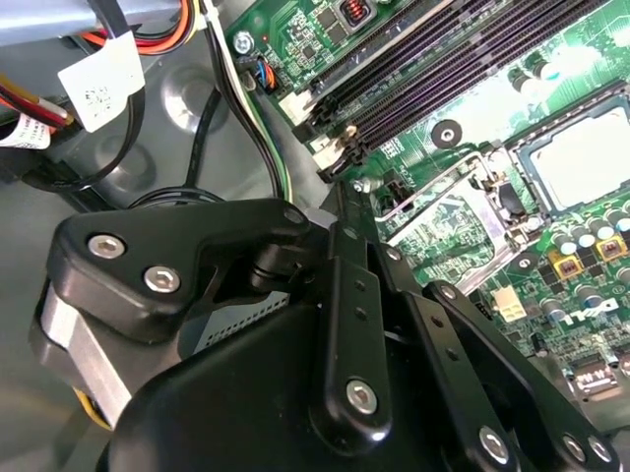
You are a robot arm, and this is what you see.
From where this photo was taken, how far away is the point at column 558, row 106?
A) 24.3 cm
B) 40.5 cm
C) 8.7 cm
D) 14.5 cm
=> D) 14.5 cm
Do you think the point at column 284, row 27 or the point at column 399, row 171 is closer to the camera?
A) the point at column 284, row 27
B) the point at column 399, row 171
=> A) the point at column 284, row 27
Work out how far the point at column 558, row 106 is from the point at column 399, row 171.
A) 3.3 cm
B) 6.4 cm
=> B) 6.4 cm
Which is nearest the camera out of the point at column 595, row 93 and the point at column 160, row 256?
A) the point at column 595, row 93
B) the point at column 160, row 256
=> B) the point at column 160, row 256
